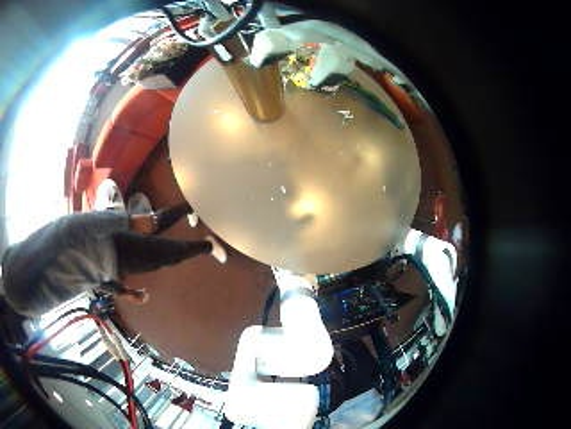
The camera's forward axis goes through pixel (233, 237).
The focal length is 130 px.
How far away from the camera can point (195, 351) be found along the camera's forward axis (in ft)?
6.425

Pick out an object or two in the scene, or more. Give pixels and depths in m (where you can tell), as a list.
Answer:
- bouquet [322,68]
- table [304,179]: 0.284 m
- vase [263,90]

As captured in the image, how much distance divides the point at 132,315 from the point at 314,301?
12.526ft

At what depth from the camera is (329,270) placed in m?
0.315

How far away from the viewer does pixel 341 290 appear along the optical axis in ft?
1.237

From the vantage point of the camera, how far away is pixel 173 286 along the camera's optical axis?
1.648 meters

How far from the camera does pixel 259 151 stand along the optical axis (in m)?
0.298

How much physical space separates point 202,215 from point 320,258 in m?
0.356

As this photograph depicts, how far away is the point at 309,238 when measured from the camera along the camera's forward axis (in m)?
0.315

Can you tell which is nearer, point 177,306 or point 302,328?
point 302,328

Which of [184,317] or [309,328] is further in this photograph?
[184,317]

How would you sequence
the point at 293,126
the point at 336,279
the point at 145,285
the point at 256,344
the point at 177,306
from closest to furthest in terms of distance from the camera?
the point at 256,344 < the point at 293,126 < the point at 336,279 < the point at 177,306 < the point at 145,285

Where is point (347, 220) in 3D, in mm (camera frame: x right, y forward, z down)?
(293, 271, -44)

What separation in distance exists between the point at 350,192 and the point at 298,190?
0.456 feet

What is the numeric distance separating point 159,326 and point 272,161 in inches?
119.21

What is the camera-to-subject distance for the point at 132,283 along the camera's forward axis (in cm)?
203.4

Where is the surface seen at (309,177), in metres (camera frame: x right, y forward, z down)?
(0.189, 0.279, -0.146)

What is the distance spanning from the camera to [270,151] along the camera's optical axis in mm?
290
